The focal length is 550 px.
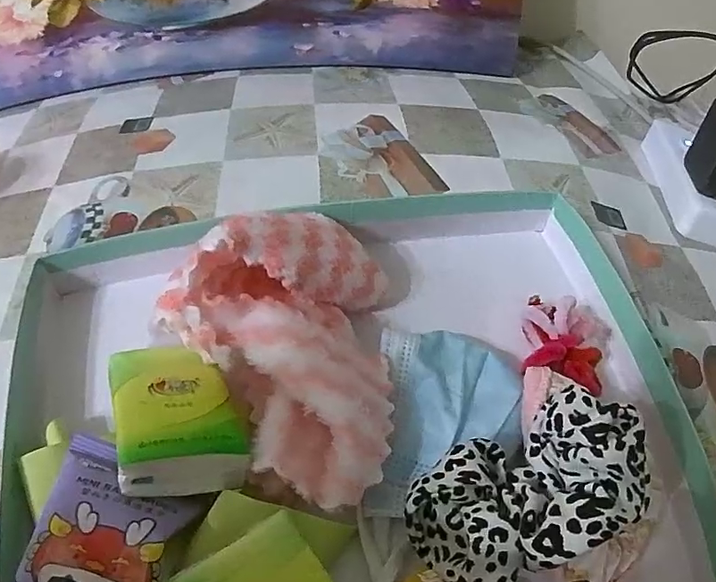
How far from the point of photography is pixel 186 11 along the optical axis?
40.8cm

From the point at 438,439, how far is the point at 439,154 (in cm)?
21.9

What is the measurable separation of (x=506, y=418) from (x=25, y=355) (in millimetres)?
218

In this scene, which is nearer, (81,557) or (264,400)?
(81,557)

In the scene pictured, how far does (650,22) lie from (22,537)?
68.8 cm

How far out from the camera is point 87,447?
0.621 feet

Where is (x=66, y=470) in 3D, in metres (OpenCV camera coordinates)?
(-0.110, 0.063, 0.177)

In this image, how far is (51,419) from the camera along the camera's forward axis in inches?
8.73

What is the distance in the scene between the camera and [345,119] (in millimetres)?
385

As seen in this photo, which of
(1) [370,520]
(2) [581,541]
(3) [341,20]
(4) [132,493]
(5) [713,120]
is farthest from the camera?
(3) [341,20]

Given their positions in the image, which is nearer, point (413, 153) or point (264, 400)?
point (264, 400)

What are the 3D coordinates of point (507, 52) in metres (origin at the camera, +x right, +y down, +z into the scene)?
(0.134, -0.221, 0.452)

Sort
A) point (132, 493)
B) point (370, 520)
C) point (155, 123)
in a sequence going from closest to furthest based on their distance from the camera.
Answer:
point (132, 493), point (370, 520), point (155, 123)

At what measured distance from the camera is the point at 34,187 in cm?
34.2

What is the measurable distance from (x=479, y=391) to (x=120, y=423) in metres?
0.143

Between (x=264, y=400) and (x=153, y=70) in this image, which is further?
(x=153, y=70)

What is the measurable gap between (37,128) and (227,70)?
0.550ft

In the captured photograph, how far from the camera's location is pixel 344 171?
0.346 meters

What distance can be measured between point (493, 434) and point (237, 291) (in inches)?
4.54

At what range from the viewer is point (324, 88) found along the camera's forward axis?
0.419 meters

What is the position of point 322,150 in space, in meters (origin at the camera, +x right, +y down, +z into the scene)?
(-0.022, -0.095, 0.359)

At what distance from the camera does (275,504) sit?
182 millimetres

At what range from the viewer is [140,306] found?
10.51 inches
